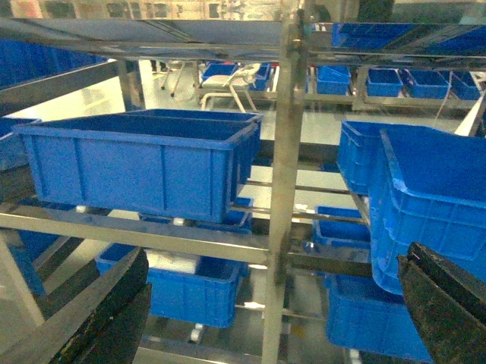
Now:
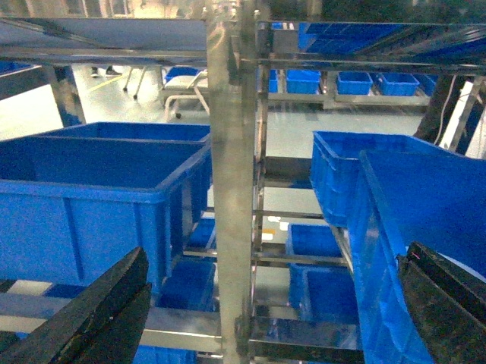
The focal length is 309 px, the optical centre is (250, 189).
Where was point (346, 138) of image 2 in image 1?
[371, 127]
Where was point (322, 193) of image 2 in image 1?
[347, 170]
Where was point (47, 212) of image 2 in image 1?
[147, 156]
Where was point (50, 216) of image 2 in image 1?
[149, 159]
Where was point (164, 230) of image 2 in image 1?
[227, 174]
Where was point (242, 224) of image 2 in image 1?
[292, 154]
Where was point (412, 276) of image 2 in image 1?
on the gripper
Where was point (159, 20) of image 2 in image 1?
[253, 19]
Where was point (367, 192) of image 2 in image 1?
[383, 155]
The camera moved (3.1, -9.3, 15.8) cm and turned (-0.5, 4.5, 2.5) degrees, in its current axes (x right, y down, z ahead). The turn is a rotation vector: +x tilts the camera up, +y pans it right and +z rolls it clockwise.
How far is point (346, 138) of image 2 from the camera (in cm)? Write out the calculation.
Match in image 1: (371, 127)
Lens distortion: small
With the camera's turn undone = (371, 127) rotated by (0.5, -4.5, -2.5) degrees = (341, 121)
Parallax in y = 121 - 138 = -17 px
Pixels from centre = 121 - 189 = -68 px
Depth = (focal length * move down - pixels from centre * move ahead) / parallax = (309 * (-9.3) - (-68) * 15.8) / (-17) = (-2873.7 - (-1074.4)) / (-17) = -1799.3 / (-17) = 105.8 cm
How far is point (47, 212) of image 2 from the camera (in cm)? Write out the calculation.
Match in image 1: (147, 156)
Lens distortion: small
With the camera's turn undone = (147, 156) rotated by (0.5, -4.5, -2.5) degrees = (118, 157)
Parallax in x = 118 - 47 = 71 px
Pixels from centre = 118 - 250 = -132 px
Depth = (focal length * move right - pixels from centre * move ahead) / parallax = (309 * 3.1 - (-132) * 15.8) / 71 = (957.9 - (-2085.6)) / 71 = 3043.5 / 71 = 42.9 cm
